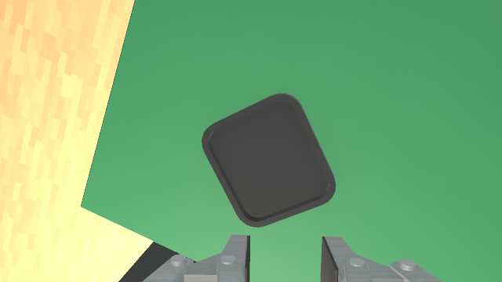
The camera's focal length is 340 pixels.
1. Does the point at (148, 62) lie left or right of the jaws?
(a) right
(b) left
(b)
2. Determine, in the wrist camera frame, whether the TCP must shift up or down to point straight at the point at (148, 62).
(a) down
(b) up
(b)
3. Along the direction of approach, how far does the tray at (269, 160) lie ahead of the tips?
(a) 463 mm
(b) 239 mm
(b)
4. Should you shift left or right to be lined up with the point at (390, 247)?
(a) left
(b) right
(b)
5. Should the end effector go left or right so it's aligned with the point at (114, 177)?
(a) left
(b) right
(a)
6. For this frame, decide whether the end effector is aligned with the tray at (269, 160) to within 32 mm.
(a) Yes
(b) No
(a)
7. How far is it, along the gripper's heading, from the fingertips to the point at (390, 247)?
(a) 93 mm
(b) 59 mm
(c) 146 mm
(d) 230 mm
(d)
